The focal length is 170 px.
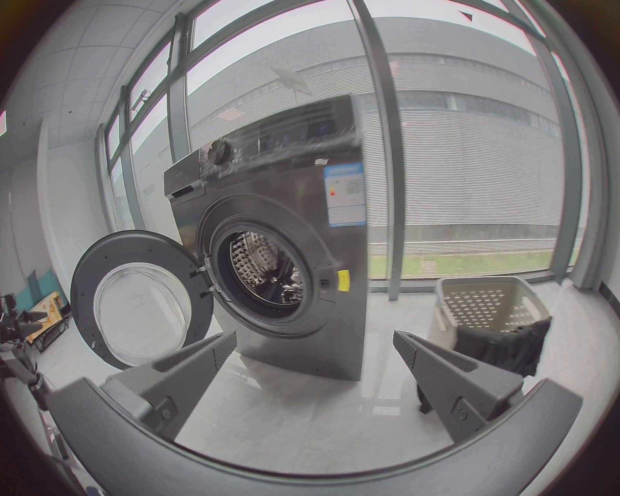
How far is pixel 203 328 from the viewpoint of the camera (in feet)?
1.564

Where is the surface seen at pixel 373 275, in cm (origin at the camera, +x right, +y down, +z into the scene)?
(41.4, 18.1, 105.6)

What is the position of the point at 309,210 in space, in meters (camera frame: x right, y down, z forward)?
(-0.001, -0.073, 0.317)

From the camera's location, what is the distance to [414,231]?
87.2 cm

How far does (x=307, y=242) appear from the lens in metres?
0.350

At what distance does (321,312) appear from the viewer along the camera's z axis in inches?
16.47

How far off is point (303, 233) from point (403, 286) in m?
0.885

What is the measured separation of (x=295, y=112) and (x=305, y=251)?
276 mm

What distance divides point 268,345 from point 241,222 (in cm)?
45.4

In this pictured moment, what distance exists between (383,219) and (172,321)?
1.010m

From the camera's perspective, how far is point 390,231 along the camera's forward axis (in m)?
0.802

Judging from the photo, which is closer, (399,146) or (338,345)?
(338,345)

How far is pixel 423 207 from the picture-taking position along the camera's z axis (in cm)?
80.6

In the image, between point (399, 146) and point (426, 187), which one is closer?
point (399, 146)

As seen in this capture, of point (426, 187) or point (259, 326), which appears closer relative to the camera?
point (259, 326)

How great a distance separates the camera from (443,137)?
626mm

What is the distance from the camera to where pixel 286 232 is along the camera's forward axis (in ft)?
1.174
